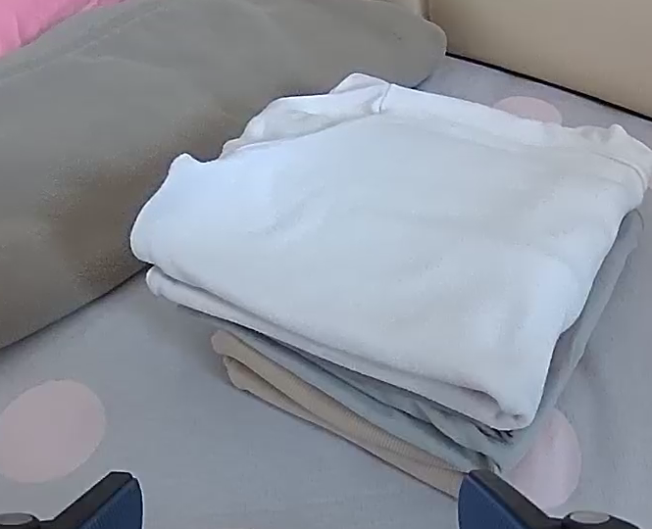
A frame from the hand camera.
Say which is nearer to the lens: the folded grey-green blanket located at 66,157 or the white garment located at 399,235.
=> white garment
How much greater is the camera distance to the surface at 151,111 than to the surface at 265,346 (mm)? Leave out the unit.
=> 184
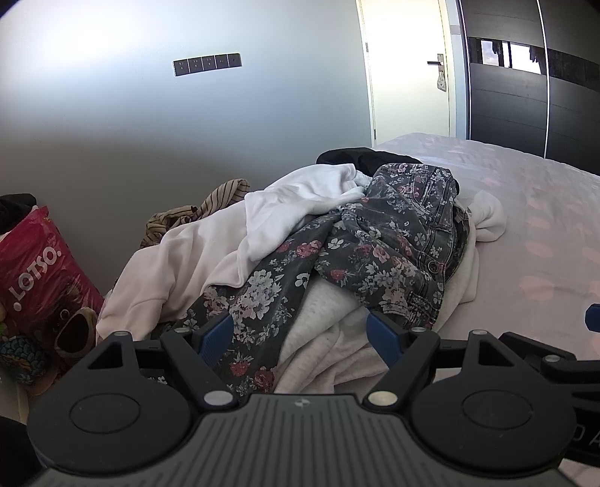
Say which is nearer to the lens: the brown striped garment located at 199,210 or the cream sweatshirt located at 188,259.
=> cream sweatshirt
